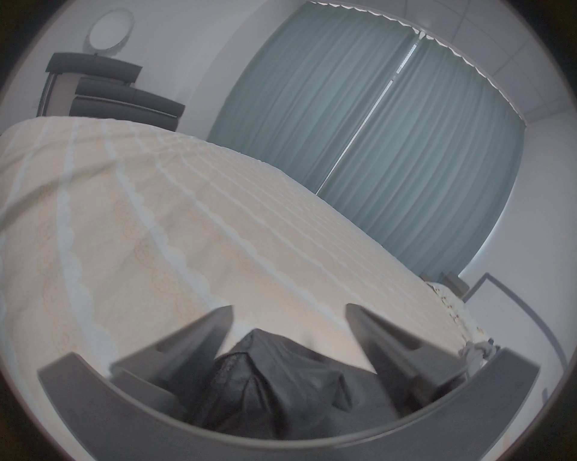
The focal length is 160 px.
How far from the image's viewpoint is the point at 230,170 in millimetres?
383

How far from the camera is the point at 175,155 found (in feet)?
0.823

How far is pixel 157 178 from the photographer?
16.4 cm

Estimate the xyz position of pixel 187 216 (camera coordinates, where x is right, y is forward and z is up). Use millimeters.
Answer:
(-108, 150, 14)

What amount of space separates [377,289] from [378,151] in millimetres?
1327

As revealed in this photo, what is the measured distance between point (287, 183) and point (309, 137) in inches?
36.18

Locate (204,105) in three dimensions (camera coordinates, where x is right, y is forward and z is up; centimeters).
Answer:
(-99.1, 139.6, 147.6)

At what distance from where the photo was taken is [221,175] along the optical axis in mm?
310

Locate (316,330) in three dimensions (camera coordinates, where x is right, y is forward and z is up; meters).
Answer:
(0.026, 0.124, -0.090)

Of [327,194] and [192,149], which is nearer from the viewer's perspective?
[192,149]

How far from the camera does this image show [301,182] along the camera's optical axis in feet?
4.738

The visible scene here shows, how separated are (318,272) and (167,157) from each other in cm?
32.8

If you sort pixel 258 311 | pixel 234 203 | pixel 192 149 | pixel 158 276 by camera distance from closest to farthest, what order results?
pixel 158 276 < pixel 258 311 < pixel 234 203 < pixel 192 149

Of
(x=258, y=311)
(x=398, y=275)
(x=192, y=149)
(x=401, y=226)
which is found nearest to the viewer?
(x=258, y=311)

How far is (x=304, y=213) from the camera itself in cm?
42.8

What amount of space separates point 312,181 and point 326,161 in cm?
22.5

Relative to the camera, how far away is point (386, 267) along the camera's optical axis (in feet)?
1.674

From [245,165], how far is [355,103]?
1.311 metres

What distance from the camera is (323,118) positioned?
1.243 metres

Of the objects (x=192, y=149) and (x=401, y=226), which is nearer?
(x=192, y=149)

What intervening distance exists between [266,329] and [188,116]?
2187 millimetres

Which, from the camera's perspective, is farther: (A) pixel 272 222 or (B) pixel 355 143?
(B) pixel 355 143

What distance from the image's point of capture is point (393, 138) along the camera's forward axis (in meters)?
1.062
